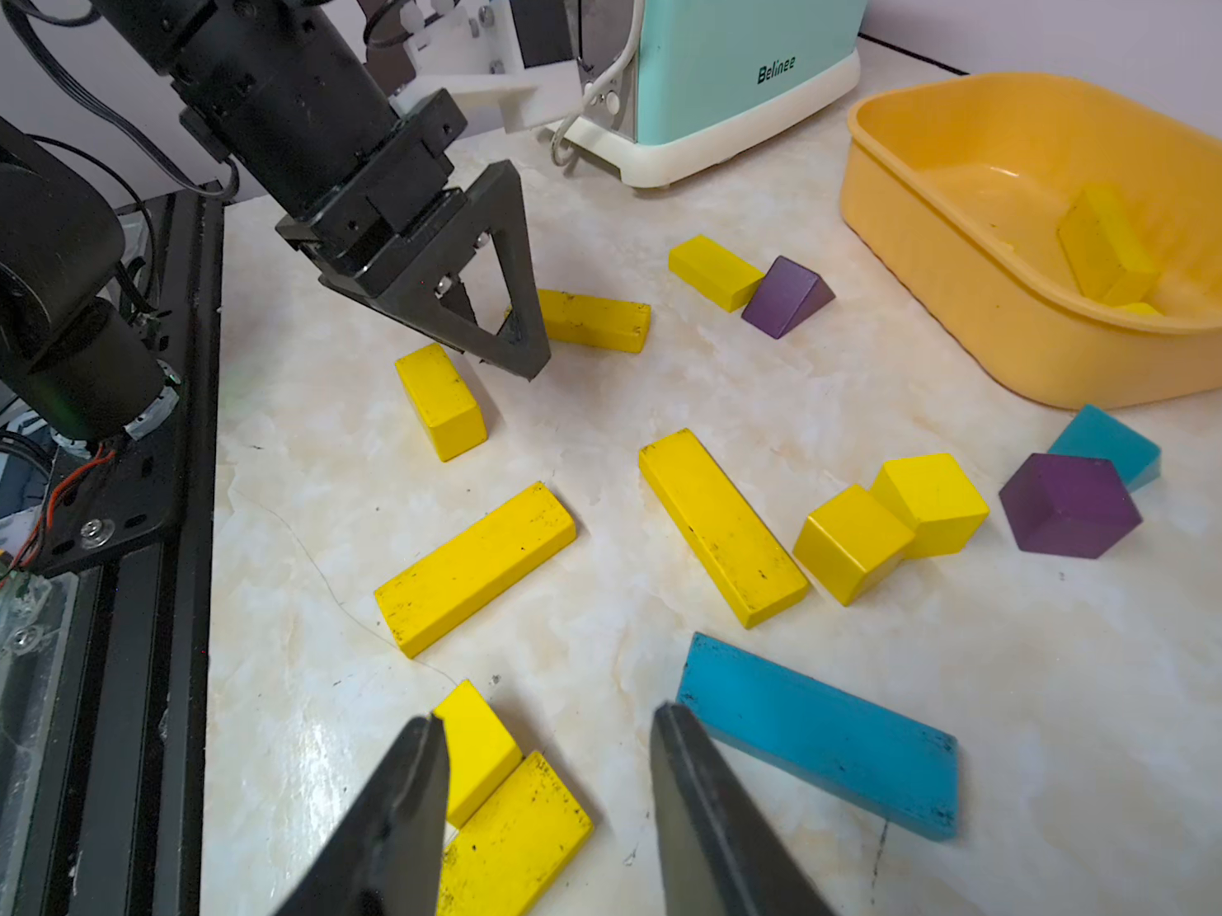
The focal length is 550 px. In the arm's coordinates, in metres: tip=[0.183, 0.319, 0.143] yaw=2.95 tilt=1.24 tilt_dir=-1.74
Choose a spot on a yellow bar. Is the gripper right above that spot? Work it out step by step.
Yellow bar: pixel (752, 568)
Spot straight below the gripper: (583, 874)
Offset right in the image ≈ 0.076 m
Offset up in the image ≈ 0.095 m
Image right, in the arm's axes = (cos(yaw), sin(yaw)) = (cos(2.95), sin(2.95)) = (-0.982, 0.190)
Image up, in the arm's axes = (-sin(yaw), cos(yaw)) = (-0.190, -0.982)
Move = offset right × image right + offset up × image up = 0.076 × (-0.982, 0.190) + 0.095 × (-0.190, -0.982) = (-0.093, -0.079) m
Goal = tip + move = (0.183, 0.319) + (-0.093, -0.079) = (0.090, 0.240) m
Length of the move = √((-0.093)² + (-0.079)²) = 0.122 m
Lined up (within 0.02 m)? 0.122 ≥ 0.02, so no
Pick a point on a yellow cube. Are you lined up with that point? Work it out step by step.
Yellow cube: pixel (923, 490)
Spot straight below the gripper: (583, 874)
Offset right in the image ≈ 0.149 m
Offset up in the image ≈ 0.115 m
Image right, in the arm's axes = (cos(yaw), sin(yaw)) = (cos(2.95), sin(2.95)) = (-0.982, 0.190)
Image up, in the arm's axes = (-sin(yaw), cos(yaw)) = (-0.190, -0.982)
Move = offset right × image right + offset up × image up = 0.149 × (-0.982, 0.190) + 0.115 × (-0.190, -0.982) = (-0.168, -0.085) m
Goal = tip + move = (0.183, 0.319) + (-0.168, -0.085) = (0.015, 0.234) m
Length of the move = √((-0.168)² + (-0.085)²) = 0.188 m
Lined up (within 0.02 m)? 0.188 ≥ 0.02, so no
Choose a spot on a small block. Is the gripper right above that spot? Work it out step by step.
Small block: pixel (444, 589)
Spot straight below the gripper: (583, 874)
Offset right in the image ≈ -0.056 m
Offset up in the image ≈ 0.093 m
Image right, in the arm's axes = (cos(yaw), sin(yaw)) = (cos(2.95), sin(2.95)) = (-0.982, 0.190)
Image up, in the arm's axes = (-sin(yaw), cos(yaw)) = (-0.190, -0.982)
Move = offset right × image right + offset up × image up = -0.056 × (-0.982, 0.190) + 0.093 × (-0.190, -0.982) = (0.037, -0.102) m
Goal = tip + move = (0.183, 0.319) + (0.037, -0.102) = (0.220, 0.217) m
Length of the move = √(0.037² + (-0.102)²) = 0.109 m
Lined up (within 0.02 m)? 0.109 ≥ 0.02, so no
